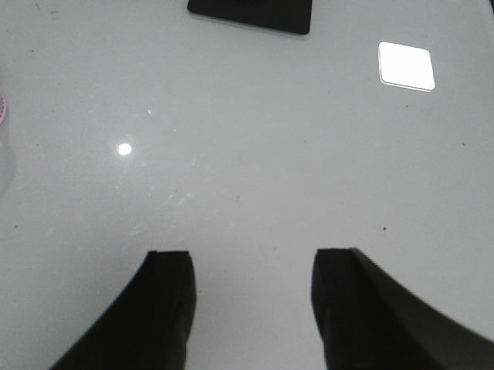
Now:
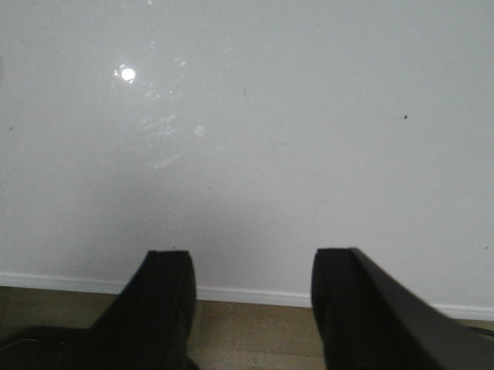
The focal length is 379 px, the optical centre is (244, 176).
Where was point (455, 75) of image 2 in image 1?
[428, 193]
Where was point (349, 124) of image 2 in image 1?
[332, 234]
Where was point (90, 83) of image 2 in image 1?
[96, 186]
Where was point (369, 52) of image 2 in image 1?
[350, 167]
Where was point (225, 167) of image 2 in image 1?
[216, 272]
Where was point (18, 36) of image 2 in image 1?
[34, 140]
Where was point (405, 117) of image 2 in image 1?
[384, 229]
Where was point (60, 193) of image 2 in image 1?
[54, 293]
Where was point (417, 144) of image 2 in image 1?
[396, 256]
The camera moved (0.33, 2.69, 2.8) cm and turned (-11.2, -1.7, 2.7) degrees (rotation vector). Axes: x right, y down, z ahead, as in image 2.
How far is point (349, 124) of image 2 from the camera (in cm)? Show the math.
Same point in image 1: (332, 234)
Lens distortion: small
With the camera's turn undone = (332, 234) rotated by (11.2, 1.7, -2.7) degrees = (344, 155)
Shift in y = 155 - 124 = 31 px
Pixels from centre = 155 - 176 = -21 px
Depth = (focal length · move down - pixels from centre · move ahead) / shift = (379 · 2.69 - (-21) · 2.8) / 31 = (1019.51 - (-58.8)) / 31 = 1078.31 / 31 = 34.8 cm
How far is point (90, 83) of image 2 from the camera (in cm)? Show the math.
Same point in image 1: (96, 186)
Lens distortion: small
With the camera's turn undone = (96, 186) rotated by (11.2, 1.7, -2.7) degrees = (106, 118)
Shift in y = 118 - 83 = 35 px
Pixels from centre = 118 - 176 = -58 px
Depth = (focal length · move down - pixels from centre · move ahead) / shift = (379 · 2.69 - (-58) · 2.8) / 35 = (1019.51 - (-162.4)) / 35 = 1181.91 / 35 = 33.8 cm
